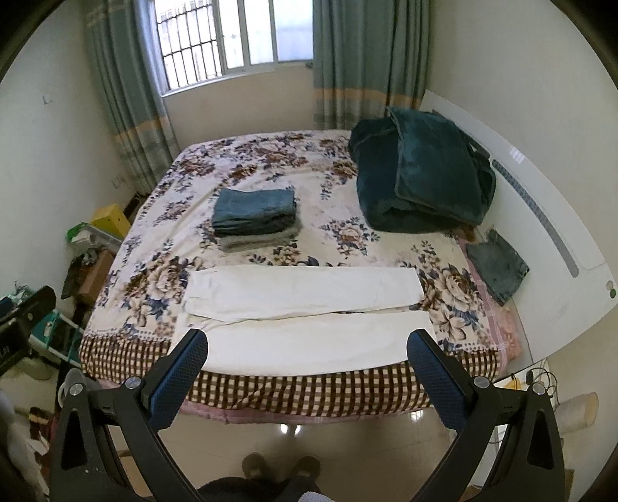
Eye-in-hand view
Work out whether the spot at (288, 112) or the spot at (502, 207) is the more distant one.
the spot at (288, 112)
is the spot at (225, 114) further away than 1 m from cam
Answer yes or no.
yes
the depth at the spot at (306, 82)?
1.50 m
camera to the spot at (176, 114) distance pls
1.59 m
